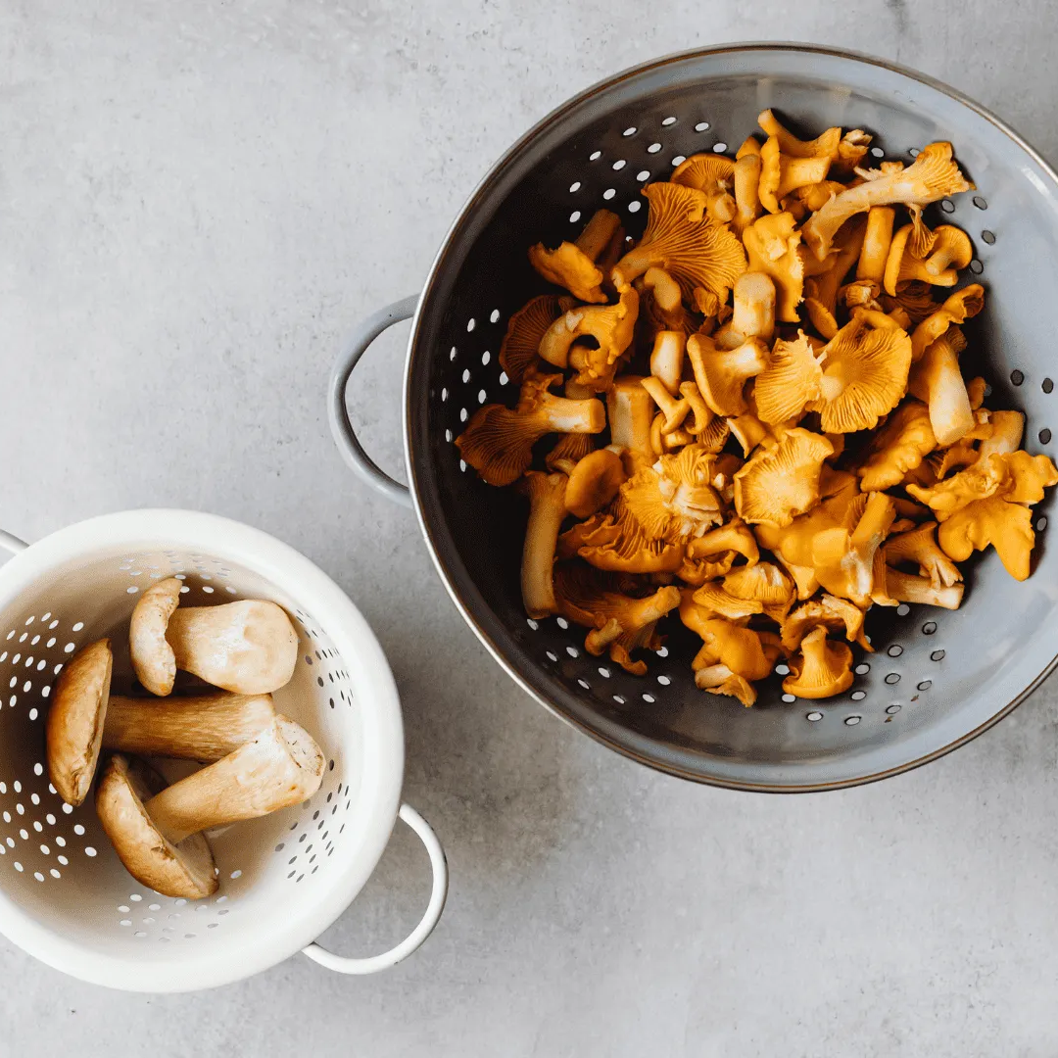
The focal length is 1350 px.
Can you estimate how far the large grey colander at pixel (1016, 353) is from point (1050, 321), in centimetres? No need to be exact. About 2 cm
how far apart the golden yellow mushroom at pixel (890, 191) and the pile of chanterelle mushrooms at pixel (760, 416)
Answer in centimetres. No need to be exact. About 10 cm
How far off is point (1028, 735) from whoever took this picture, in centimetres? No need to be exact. About 60 cm
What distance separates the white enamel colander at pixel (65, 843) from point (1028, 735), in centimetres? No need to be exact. About 42 cm
